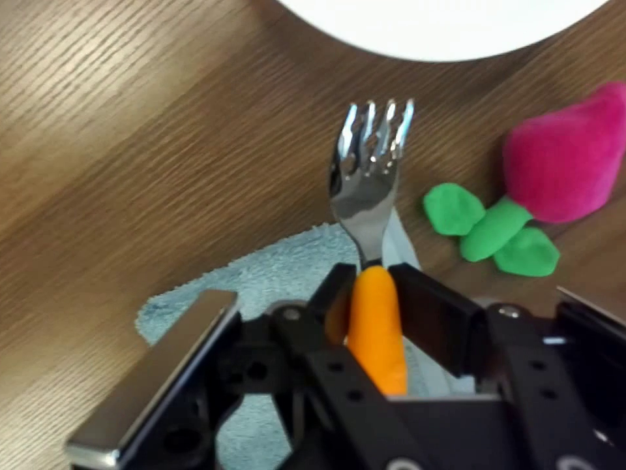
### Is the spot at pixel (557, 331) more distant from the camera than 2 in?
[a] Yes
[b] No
[a]

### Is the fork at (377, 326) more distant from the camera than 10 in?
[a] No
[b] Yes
[a]

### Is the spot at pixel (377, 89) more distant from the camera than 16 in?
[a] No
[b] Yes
[a]

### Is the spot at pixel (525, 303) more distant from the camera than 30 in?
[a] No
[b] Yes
[a]

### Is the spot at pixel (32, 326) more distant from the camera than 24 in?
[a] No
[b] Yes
[a]

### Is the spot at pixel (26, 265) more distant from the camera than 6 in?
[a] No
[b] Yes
[b]

